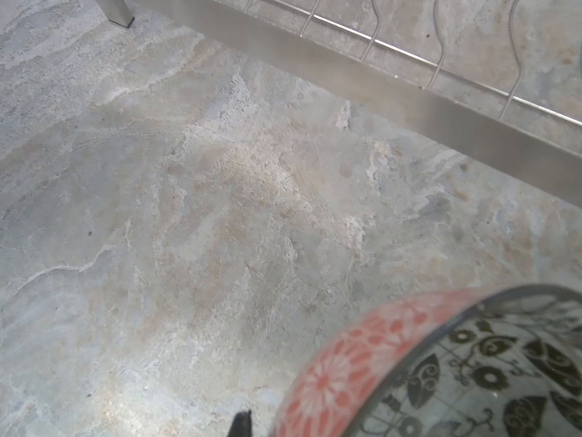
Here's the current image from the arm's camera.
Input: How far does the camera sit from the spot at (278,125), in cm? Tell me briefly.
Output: The depth is 23.4 cm.
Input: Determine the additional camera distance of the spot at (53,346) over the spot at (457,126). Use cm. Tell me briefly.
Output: Looks like 4.1 cm.
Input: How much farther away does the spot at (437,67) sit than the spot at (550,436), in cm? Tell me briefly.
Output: Close to 12.1 cm.
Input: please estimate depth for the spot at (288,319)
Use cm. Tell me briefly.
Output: Somewhere near 19.9 cm.
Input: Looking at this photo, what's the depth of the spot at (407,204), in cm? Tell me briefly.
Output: Close to 21.3 cm.
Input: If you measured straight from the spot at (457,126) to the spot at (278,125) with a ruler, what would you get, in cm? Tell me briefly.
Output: Around 11.3 cm.
